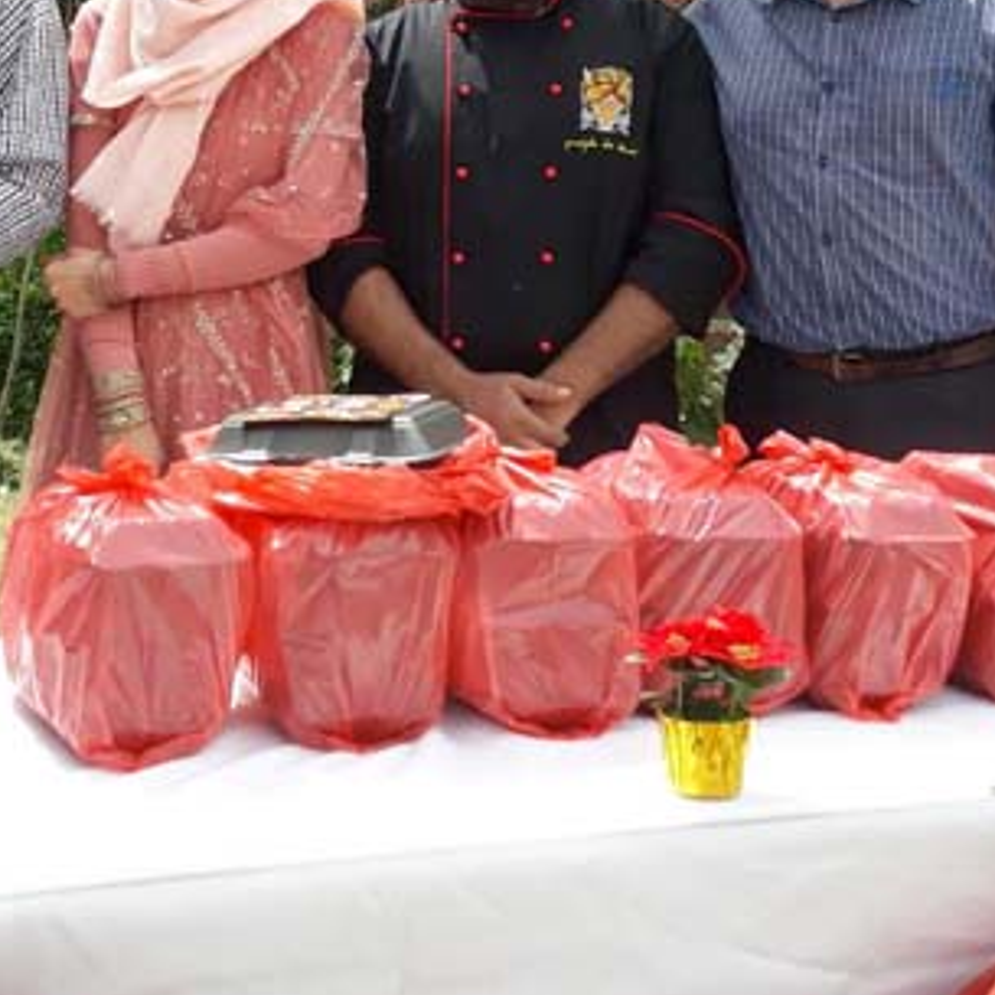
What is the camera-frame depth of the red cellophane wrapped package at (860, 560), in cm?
190.1
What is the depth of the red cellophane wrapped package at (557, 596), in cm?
181.3
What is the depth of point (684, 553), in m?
1.887
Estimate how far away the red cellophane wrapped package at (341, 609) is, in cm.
178.6
